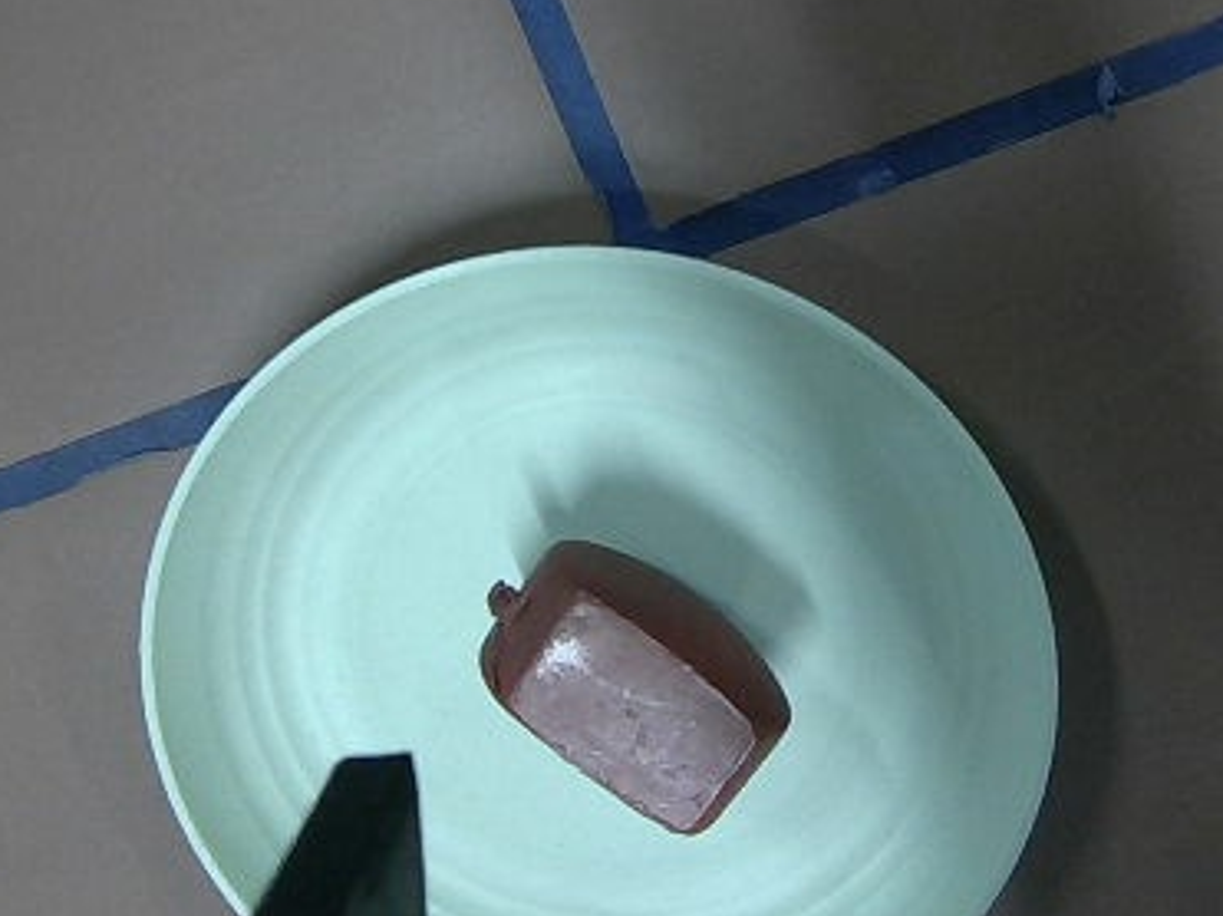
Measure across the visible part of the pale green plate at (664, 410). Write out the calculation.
Actual size ≈ 19.6 cm
Opposite edges: (143, 637), (1049, 637)
Apparent size = 1049 - 143 = 906 px
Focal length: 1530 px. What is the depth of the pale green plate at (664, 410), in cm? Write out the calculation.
Depth = focal length · actual size / apparent size = 1530 · 19.6 / 906 = 33.1 cm
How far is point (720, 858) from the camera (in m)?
0.361
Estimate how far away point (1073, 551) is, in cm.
34.7
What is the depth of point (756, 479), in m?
0.341
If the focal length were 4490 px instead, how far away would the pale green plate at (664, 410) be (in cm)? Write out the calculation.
Depth = focal length · actual size / apparent size = 4490 · 19.6 / 906 = 97.1 cm
